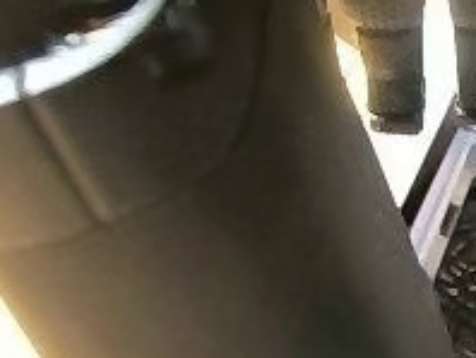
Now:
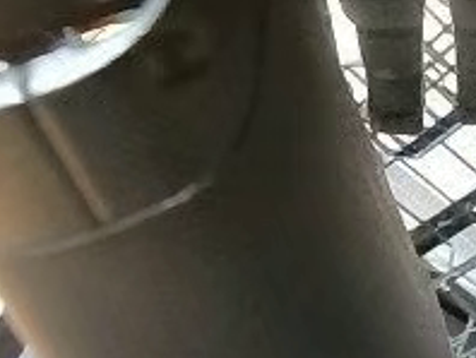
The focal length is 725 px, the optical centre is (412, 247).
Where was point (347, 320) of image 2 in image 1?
on the gripper
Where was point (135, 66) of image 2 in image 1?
on the gripper
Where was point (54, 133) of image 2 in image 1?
on the gripper
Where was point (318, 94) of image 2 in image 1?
on the gripper
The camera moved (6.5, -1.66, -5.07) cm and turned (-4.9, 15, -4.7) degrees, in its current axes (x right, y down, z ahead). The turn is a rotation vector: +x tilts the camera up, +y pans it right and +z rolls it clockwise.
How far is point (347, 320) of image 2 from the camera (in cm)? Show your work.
Same point in image 1: it moves with the camera, so can't triangulate
Depth ≈ 7.4 cm
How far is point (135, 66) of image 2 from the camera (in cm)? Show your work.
Same point in image 1: it moves with the camera, so can't triangulate
Depth ≈ 5.0 cm
